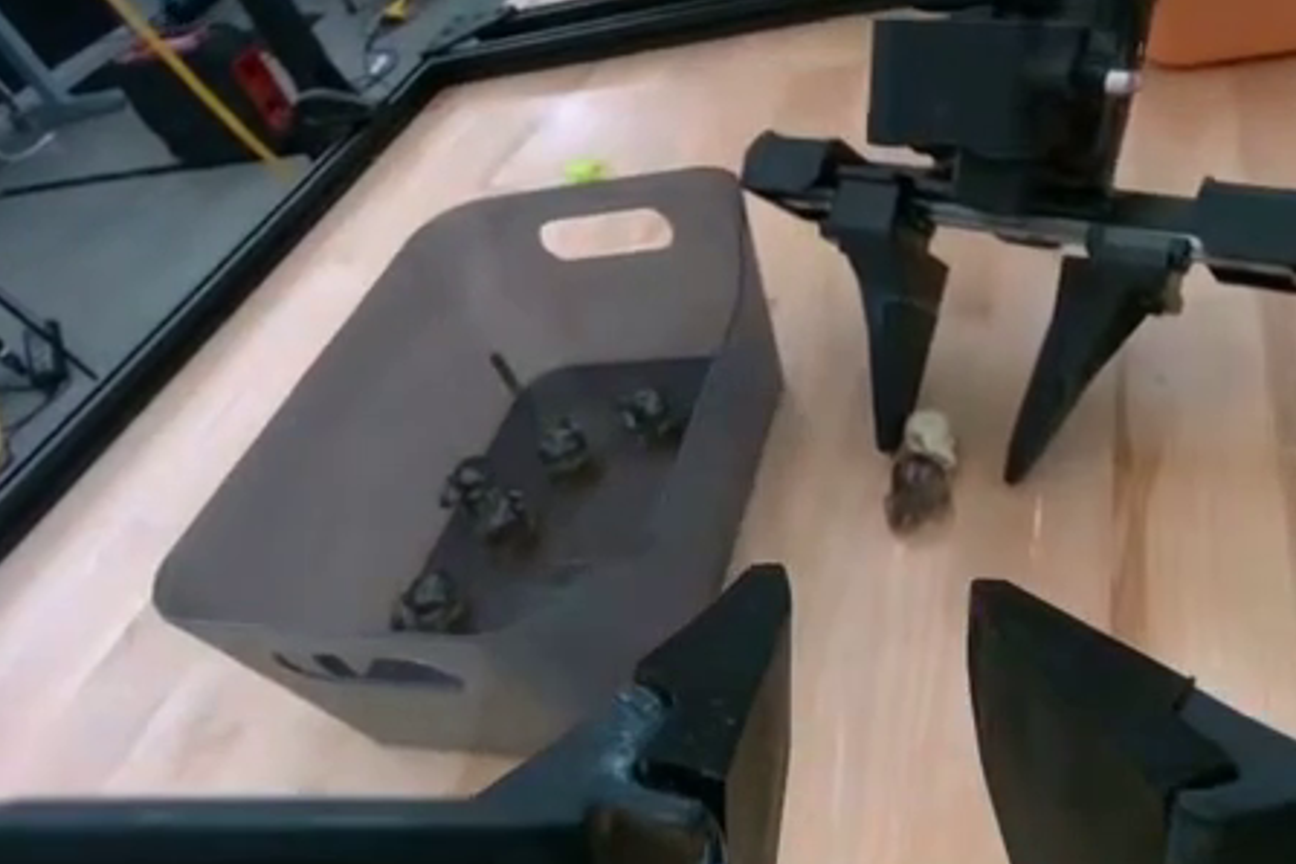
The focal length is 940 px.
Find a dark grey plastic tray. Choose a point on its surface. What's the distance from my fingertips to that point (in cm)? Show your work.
Where the fingertips would meet: pixel (868, 622), depth ≈ 11.0 cm
Dark grey plastic tray: pixel (320, 532), depth ≈ 31.0 cm
Ahead = object depth - fingertip depth = 31.0 - 11.0 = 20.0 cm
Right of the fingertips ≈ -16.3 cm
Down from the fingertips ≈ 0.6 cm
Distance = sqrt(ahead^2 + right^2 + down^2) = sqrt(20.0^2 + (-16.3)^2 + 0.6^2) = 25.8 cm
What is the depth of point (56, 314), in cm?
272.0
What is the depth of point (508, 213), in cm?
36.9
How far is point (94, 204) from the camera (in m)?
3.298
